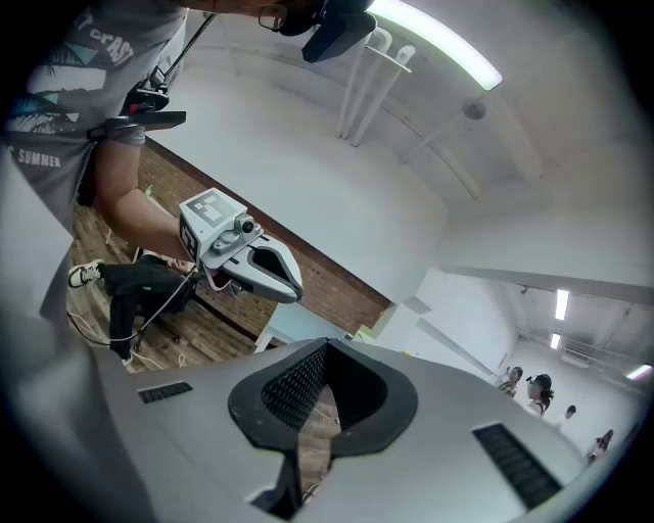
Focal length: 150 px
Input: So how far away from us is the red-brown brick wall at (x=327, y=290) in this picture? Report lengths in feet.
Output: 6.1 feet
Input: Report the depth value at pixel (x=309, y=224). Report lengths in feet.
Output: 5.4 feet
